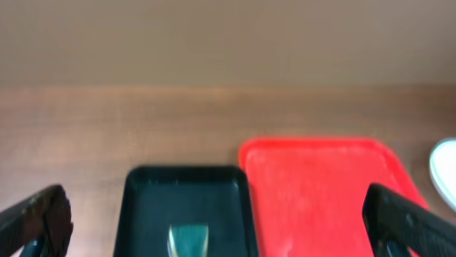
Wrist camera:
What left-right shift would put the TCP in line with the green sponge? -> 0.040 m left
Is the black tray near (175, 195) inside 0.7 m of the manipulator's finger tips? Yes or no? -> yes
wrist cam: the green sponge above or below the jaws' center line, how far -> 0.271 m down
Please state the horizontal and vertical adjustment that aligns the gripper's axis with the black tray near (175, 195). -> 0.066 m left; 0.275 m down
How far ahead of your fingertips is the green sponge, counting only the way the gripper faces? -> 0.201 m
